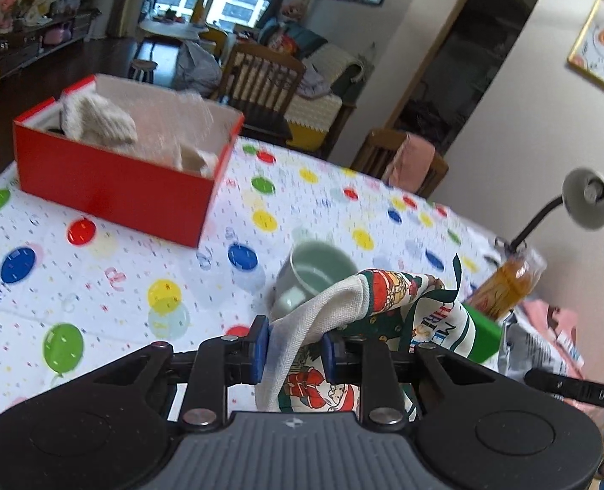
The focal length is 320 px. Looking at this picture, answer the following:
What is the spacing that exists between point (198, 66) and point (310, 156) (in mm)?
1100

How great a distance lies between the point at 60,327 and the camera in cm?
22.7

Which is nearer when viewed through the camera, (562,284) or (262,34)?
(562,284)

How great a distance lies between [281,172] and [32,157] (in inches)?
16.74

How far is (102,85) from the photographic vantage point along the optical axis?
1.285 ft

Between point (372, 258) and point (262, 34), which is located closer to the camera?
point (372, 258)

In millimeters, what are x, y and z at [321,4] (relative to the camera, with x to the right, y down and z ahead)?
(250, -2837, 2952)

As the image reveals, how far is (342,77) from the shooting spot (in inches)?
72.40

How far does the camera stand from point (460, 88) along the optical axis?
3067mm

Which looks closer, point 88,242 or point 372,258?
point 88,242

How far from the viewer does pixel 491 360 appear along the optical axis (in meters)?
0.45

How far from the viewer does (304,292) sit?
29.8 cm

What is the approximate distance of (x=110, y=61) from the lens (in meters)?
2.44

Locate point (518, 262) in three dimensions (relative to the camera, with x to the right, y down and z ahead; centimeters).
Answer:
(32.0, 2.4, 39.3)

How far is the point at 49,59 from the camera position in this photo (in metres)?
2.03

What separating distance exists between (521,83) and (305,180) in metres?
1.00

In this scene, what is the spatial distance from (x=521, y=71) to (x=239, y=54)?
4.751ft

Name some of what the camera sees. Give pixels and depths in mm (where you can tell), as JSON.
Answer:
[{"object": "pale green mug", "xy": [311, 268], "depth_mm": 377}, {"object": "desk lamp", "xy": [585, 198]}, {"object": "Christmas-print cloth", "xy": [386, 304]}, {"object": "red box", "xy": [114, 185], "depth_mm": 299}, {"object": "balloon-print table", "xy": [84, 283], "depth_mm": 270}]
